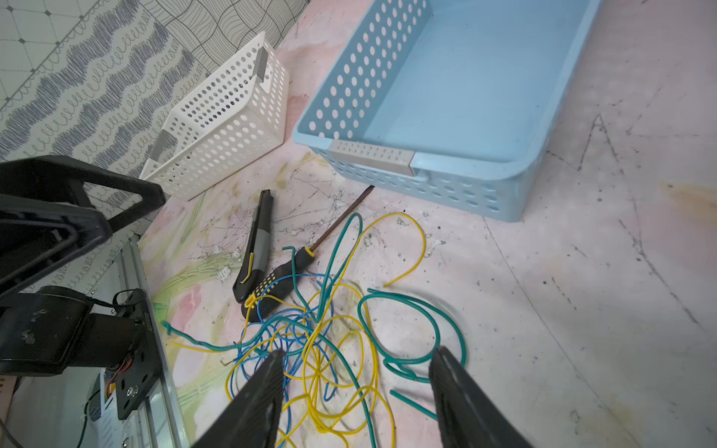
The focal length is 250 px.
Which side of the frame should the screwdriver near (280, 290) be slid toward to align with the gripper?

right

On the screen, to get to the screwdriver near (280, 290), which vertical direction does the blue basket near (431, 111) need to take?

down

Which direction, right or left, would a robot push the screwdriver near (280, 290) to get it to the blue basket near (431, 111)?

right

